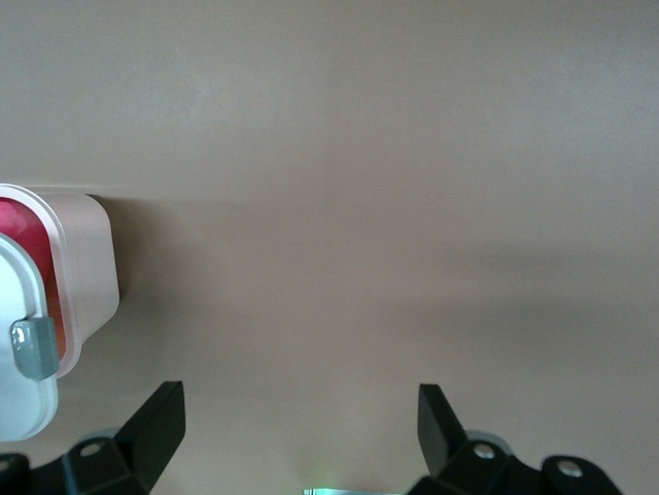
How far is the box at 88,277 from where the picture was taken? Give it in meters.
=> About 0.493 metres
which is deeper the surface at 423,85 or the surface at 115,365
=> The surface at 115,365
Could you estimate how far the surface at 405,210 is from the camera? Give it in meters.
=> About 0.549 metres
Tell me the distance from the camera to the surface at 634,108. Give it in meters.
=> About 0.504 metres
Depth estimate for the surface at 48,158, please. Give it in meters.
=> About 0.556 metres
